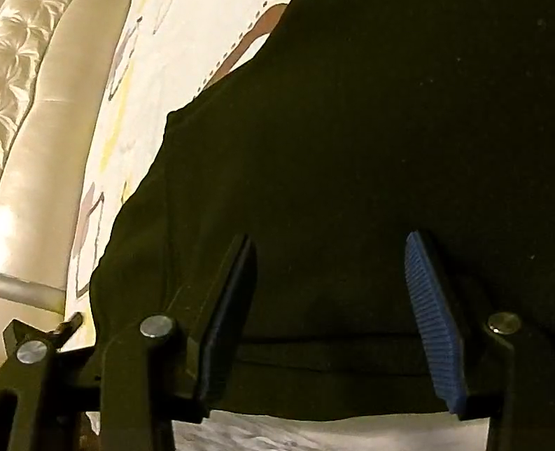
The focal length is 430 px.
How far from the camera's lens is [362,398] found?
14.4cm

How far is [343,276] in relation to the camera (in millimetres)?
151

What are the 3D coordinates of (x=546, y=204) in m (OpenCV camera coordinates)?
(0.066, -0.002, 0.093)

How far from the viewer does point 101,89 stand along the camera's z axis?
138.2cm

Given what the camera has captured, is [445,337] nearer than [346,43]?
Yes

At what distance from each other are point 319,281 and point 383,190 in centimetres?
4.3

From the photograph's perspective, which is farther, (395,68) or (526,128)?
(395,68)

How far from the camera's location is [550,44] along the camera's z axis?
0.090 meters

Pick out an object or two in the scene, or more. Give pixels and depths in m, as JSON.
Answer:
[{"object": "pants", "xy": [472, 69], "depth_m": 0.111}, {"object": "padded cream headboard", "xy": [3, 118], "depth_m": 1.237}]

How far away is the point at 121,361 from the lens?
7.7 cm

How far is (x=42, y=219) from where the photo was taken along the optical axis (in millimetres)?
1152

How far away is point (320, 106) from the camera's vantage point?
16.9cm

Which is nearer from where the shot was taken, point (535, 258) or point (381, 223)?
point (535, 258)

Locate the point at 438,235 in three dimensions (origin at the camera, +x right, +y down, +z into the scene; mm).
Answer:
(46, 4, 120)

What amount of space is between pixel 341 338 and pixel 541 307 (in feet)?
0.252

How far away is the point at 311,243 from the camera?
0.167 meters

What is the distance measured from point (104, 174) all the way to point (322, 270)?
854mm

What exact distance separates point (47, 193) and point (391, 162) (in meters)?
1.286
